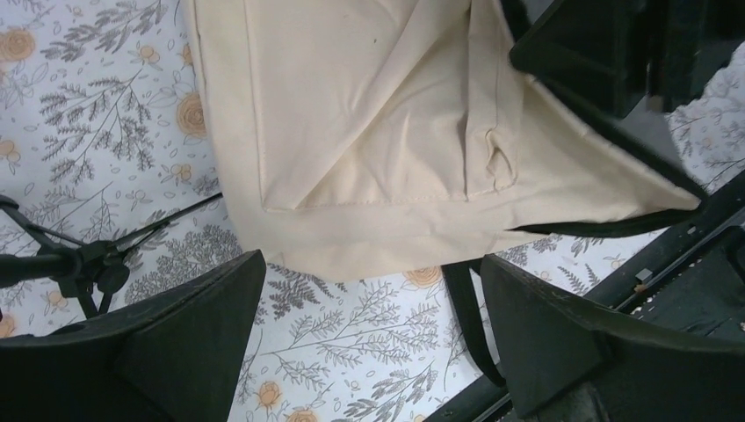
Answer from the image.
Input: How far across, left or right, is the cream fabric at pixel column 399, row 149 from the jaws, in millimeters? Reply in plain English.
Output: 18 millimetres to the right, roughly.
Input: How far across, left or right, is the small black tripod at pixel column 81, row 265 from the jaws, in millimeters? Reply in plain English.
Output: 188 millimetres to the left, roughly.
Input: How far should I advance the hand so its fingertips are level with the cream fabric at pixel column 399, row 149, in millimeters? Reply in plain English.
Output: Close to 110 millimetres.
Input: What is the forward (approach-axis) distance from the jaw tips to the small black tripod at pixel column 81, row 265, in millimeters? Reply in plain English.
Output: About 49 millimetres along the axis.
